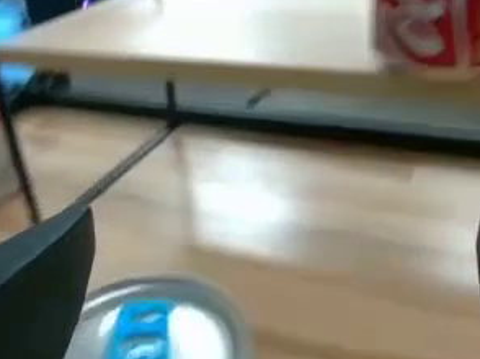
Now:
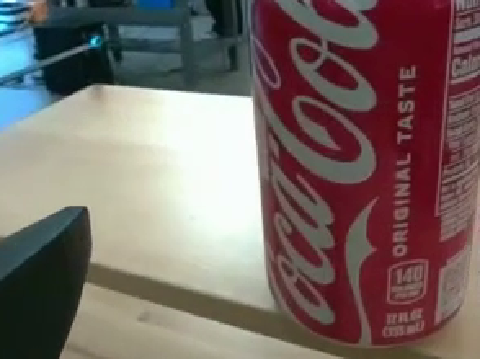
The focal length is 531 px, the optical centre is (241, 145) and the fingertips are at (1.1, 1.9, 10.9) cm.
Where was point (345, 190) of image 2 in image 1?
out of view
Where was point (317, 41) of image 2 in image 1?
out of view
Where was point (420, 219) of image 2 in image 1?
out of view
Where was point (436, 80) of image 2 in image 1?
out of view
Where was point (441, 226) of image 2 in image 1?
out of view
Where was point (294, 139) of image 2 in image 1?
out of view
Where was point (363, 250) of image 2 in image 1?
out of view
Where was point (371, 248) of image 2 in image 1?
out of view
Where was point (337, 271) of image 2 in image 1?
[447, 3]
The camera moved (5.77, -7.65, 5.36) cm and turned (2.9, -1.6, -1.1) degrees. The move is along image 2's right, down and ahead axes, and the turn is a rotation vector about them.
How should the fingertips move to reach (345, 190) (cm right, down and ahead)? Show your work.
In image 1: out of view, so can't triangulate
Depth ≈ 13.5 cm
Right of the camera = (x − centre x) × depth / focal length = (345 − 241) × 13.5 / 531 = 2.6 cm
Down from the camera = (y − centre y) × depth / focal length = (190 − 145) × 13.5 / 531 = 1.1 cm
Offset = (right, down, depth) − fingertips = (2.6, 1.1, 13.5) − (1.1, 1.9, 10.9) = (1.5, -0.8, 2.6) cm
Between the fingers? no
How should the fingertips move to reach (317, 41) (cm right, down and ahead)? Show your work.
In image 1: out of view, so can't triangulate
Depth ≈ 12.2 cm
Right of the camera = (x − centre x) × depth / focal length = (317 − 241) × 12.2 / 531 = 1.7 cm
Down from the camera = (y − centre y) × depth / focal length = (41 − 145) × 12.2 / 531 = -2.4 cm
Offset = (right, down, depth) − fingertips = (1.7, -2.4, 12.2) − (1.1, 1.9, 10.9) = (0.6, -4.3, 1.3) cm
Between the fingers? no
